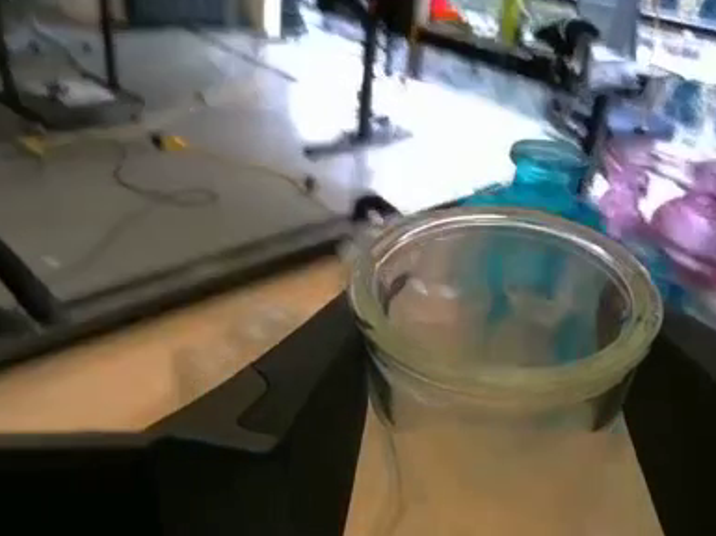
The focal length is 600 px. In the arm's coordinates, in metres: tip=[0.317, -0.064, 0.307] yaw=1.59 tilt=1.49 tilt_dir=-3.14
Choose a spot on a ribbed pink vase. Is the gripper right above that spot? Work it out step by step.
Ribbed pink vase: at (698, 222)
Going straight down, the gripper lands at: (479, 348)
Error right in the picture ~ 0.162 m
Error up in the picture ~ 0.231 m
Picture right, in the arm's axes = (cos(yaw), sin(yaw)) = (cos(1.59), sin(1.59)) = (-0.019, 1.000)
Picture up, in the arm's axes = (-sin(yaw), cos(yaw)) = (-1.000, -0.019)
Move = error right * picture right + error up * picture up = 0.162 * (-0.019, 1.000) + 0.231 * (-1.000, -0.019) = (-0.234, 0.158) m
New position = tip + move = (0.317, -0.064) + (-0.234, 0.158) = (0.083, 0.094) m
Length of the move = sqrt((-0.234)**2 + 0.158**2) = 0.282 m
Lined up (within 0.02 m)? 0.282 >= 0.02, so no
